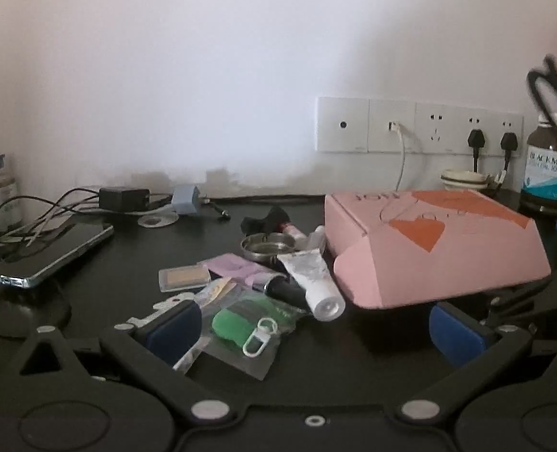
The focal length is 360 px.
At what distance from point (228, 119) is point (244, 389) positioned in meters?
0.44

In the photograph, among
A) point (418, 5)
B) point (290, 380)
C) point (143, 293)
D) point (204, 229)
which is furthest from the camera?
point (418, 5)

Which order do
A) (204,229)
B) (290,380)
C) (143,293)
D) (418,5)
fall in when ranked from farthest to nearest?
(418,5) → (204,229) → (143,293) → (290,380)

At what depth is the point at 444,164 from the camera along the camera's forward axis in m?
0.59

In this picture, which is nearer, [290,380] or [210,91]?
[290,380]

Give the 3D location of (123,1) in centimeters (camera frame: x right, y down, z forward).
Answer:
(-26.0, -35.5, 45.9)

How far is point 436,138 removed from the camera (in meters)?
0.57

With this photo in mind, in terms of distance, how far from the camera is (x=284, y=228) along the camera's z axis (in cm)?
38.1

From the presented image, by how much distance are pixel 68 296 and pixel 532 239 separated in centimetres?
41.1

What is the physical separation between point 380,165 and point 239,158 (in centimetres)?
23.3

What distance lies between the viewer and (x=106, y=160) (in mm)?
540

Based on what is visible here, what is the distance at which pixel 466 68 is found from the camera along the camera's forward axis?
540mm

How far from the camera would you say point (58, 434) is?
47 mm

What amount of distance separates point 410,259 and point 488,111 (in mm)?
499

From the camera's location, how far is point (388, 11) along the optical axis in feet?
1.64

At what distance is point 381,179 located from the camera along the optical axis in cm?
58.8

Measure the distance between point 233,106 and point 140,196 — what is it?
0.20m

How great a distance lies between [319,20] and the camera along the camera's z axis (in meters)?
0.50

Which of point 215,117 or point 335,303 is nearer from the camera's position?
point 335,303

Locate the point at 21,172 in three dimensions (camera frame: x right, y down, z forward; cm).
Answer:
(-46.7, -9.3, 52.4)

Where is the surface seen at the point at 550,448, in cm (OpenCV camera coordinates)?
(4.3, 3.7, 3.7)

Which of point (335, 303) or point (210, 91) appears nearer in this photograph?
point (335, 303)
